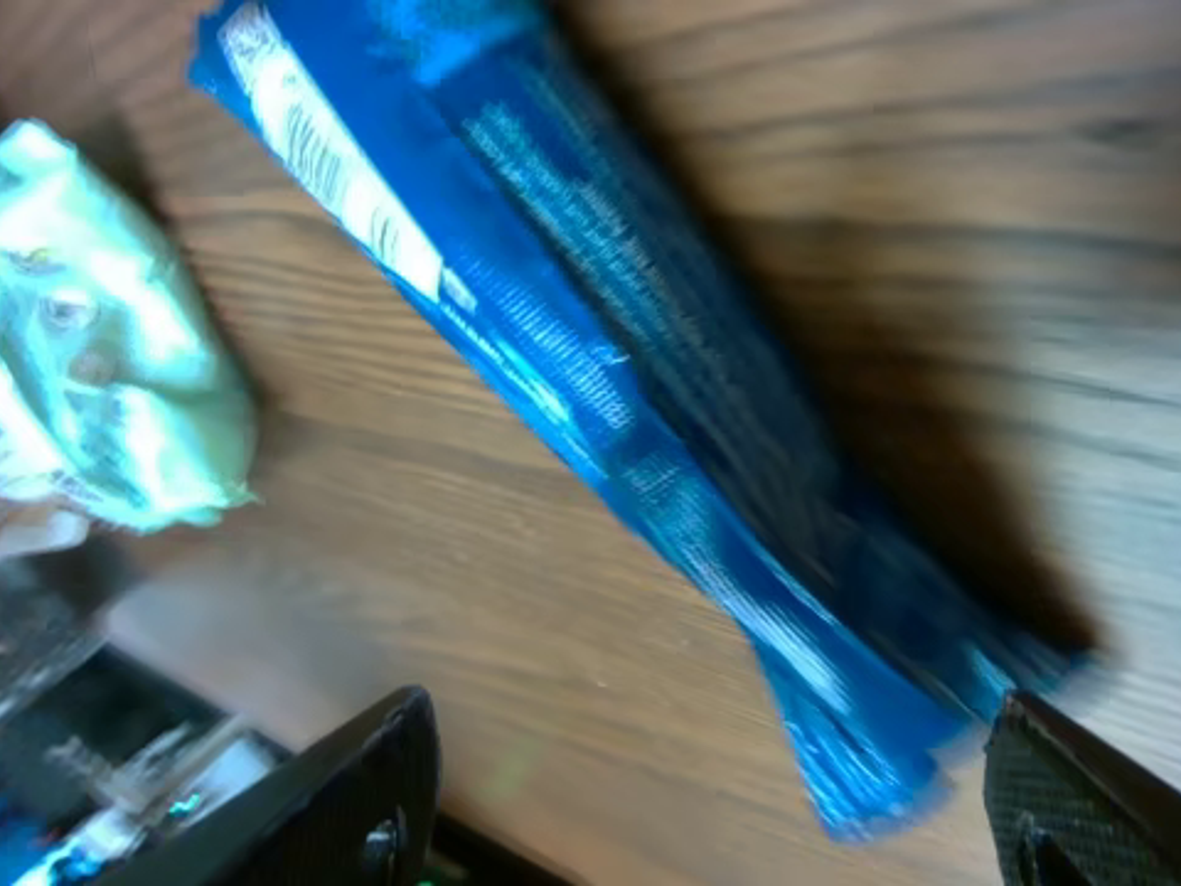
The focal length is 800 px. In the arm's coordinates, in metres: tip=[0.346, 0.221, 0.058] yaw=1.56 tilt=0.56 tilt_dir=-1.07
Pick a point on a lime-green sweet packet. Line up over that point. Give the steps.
Lime-green sweet packet: pixel (84, 353)
Spot straight below the gripper: (889, 434)
Offset right in the picture ~ -0.218 m
Offset up in the picture ~ -0.034 m, ignoring height (the point only appears above the landing spot because of the viewpoint)
Picture right, in the arm's axes = (cos(yaw), sin(yaw)) = (cos(1.56), sin(1.56)) = (0.011, 1.000)
Picture up, in the arm's axes = (-sin(yaw), cos(yaw)) = (-1.000, 0.011)
Move = offset right * picture right + offset up * picture up = -0.218 * (0.011, 1.000) + (-0.034) * (-1.000, 0.011) = (0.032, -0.218) m
Target = tip + move = (0.346, 0.221) + (0.032, -0.218) = (0.378, 0.003) m
Length of the move = sqrt(0.032**2 + (-0.218)**2) = 0.220 m
Already lined up (within 0.02 m)? 0.220 >= 0.02, so no
